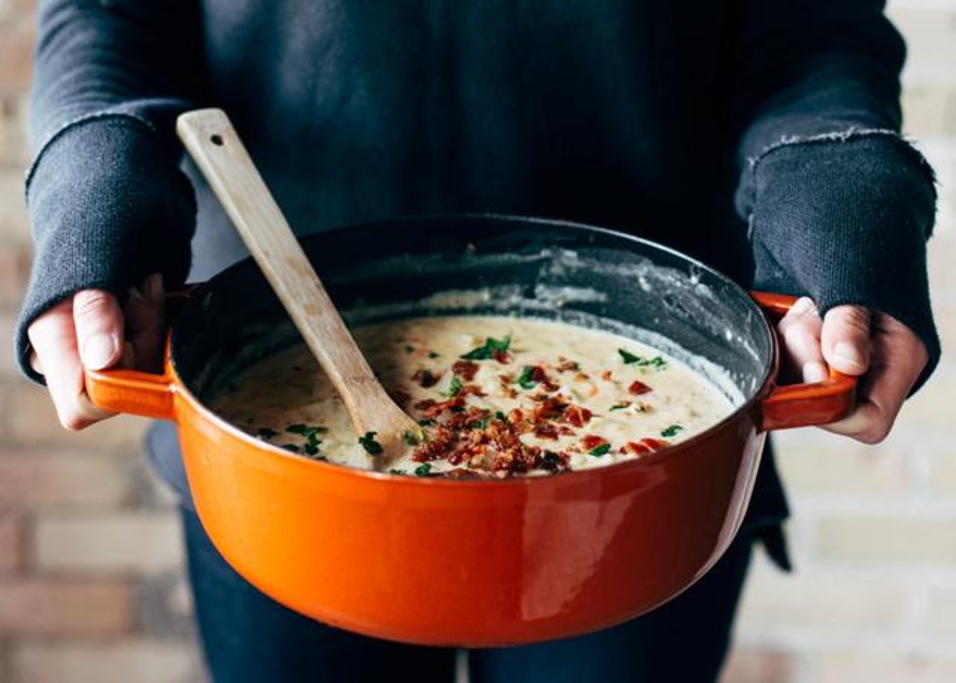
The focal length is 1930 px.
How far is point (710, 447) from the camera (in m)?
0.77
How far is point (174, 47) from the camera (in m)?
1.01
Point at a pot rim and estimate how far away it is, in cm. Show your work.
Position in the image: (493, 481)
Edge pixels: (175, 387), (776, 360)
Size in the image = √((776 - 175)² + (387 - 360)²) = 602 px
Real size ≈ 24.6 cm
Distance = focal length × real size / size in the image = 1930 × 24.6 / 602 = 78.9 cm
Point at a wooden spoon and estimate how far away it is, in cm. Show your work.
Position in the image: (293, 277)
Edge pixels: (191, 112), (398, 453)
Size in the image = √((398 - 191)² + (453 - 112)²) = 399 px
Real size ≈ 18.1 cm
Distance = focal length × real size / size in the image = 1930 × 18.1 / 399 = 87.6 cm
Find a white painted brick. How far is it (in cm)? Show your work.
Position in the image: (108, 543)
Edge pixels: (33, 543), (179, 543)
Size in the image = 179 - 33 = 146 px
Real size ≈ 11.0 cm
Distance = focal length × real size / size in the image = 1930 × 11.0 / 146 = 145.4 cm
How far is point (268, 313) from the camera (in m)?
0.94
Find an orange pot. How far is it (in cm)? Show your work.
Position in the image: (475, 522)
Edge pixels: (99, 402), (852, 402)
Size in the image = 852 - 99 = 753 px
Real size ≈ 30.8 cm
Distance = focal length × real size / size in the image = 1930 × 30.8 / 753 = 78.9 cm
